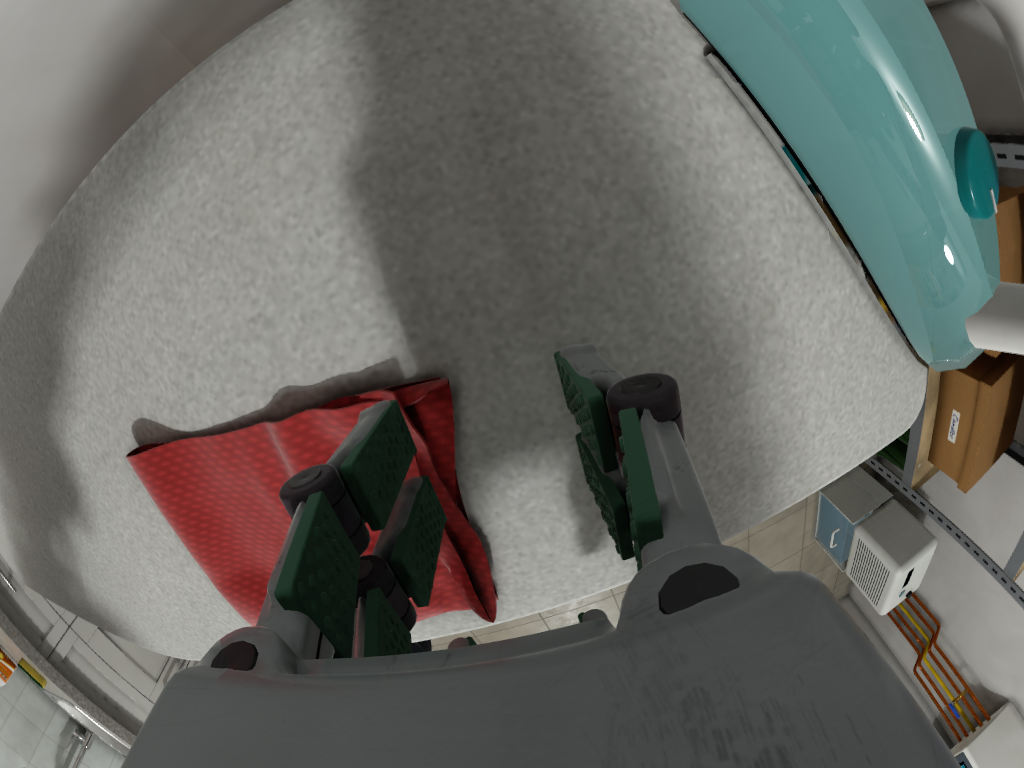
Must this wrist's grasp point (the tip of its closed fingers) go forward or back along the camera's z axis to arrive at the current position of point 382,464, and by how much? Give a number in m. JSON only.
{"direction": "back", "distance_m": 0.017}

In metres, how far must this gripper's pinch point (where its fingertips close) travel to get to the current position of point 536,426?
0.072

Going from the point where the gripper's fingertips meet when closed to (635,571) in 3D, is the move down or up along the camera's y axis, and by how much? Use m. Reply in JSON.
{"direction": "down", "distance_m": 0.093}

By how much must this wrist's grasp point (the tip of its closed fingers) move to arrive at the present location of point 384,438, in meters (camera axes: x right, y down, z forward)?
(-0.032, -0.010, -0.011)

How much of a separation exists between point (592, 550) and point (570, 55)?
25.2cm

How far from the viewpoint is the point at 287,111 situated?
136mm

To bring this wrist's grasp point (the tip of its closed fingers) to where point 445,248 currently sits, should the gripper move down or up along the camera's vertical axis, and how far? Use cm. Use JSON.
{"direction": "up", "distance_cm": 8.1}

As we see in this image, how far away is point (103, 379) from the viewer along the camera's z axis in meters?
0.171

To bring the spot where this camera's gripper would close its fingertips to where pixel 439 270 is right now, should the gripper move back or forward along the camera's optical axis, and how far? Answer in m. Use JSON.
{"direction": "forward", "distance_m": 0.041}

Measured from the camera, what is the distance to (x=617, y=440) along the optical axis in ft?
0.288

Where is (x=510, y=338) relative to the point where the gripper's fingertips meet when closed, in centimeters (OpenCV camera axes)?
(0.4, -4.5, 5.3)

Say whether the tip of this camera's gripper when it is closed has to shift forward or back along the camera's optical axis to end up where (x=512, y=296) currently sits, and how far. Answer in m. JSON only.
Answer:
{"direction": "forward", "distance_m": 0.047}

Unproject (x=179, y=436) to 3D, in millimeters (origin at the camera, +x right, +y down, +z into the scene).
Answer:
(-192, 30, 188)

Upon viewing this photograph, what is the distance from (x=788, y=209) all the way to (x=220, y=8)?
45.2 centimetres

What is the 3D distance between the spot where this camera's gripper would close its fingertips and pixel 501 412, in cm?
6.7

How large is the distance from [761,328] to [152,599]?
1.658 ft

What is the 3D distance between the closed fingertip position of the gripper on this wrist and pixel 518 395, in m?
0.067

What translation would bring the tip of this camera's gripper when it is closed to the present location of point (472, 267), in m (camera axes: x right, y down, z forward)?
(-0.011, -0.073, 0.041)

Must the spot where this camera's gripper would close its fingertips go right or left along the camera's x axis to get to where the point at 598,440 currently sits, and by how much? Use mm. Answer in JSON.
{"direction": "right", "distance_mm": 25}

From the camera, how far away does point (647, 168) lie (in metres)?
0.155
